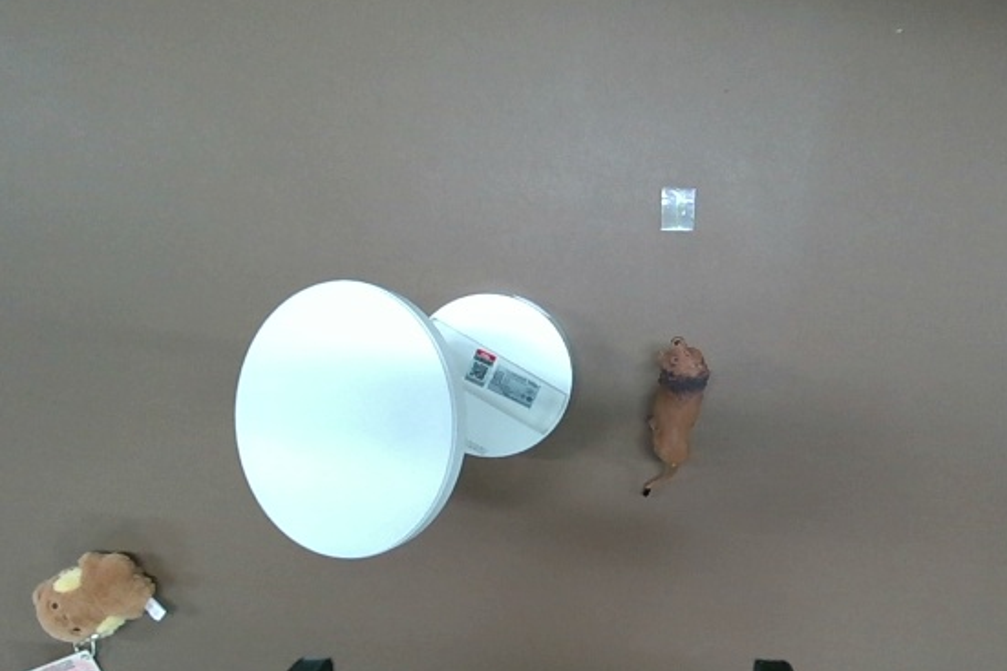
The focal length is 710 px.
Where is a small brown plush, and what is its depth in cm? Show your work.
Pixel: (83, 602)
Opposite edges: (47, 629), (137, 568)
Size in the image = √((137 − 47)² + (629 − 568)²) = 109 px
True size ≈ 7.9 cm
Distance = focal length × true size / size in the image = 710 × 7.9 / 109 = 51.5 cm
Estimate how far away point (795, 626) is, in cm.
57.2
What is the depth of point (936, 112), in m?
0.50
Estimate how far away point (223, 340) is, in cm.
53.2
